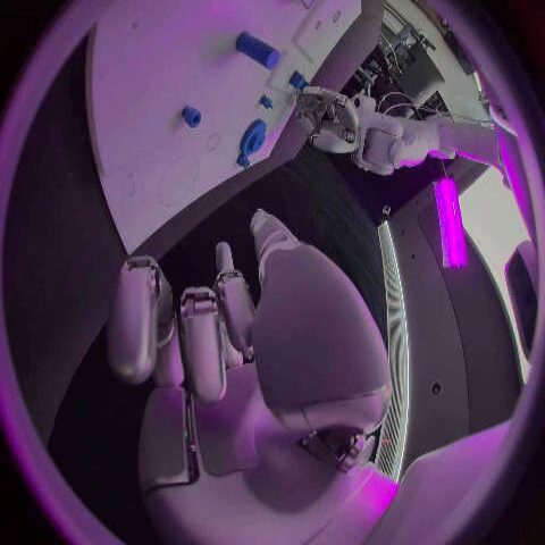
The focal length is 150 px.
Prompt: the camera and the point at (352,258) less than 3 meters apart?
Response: yes

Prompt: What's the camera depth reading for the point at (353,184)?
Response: 2.08 meters

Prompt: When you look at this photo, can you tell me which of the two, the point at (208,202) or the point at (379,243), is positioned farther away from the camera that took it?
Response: the point at (379,243)

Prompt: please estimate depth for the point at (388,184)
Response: 1.92 meters

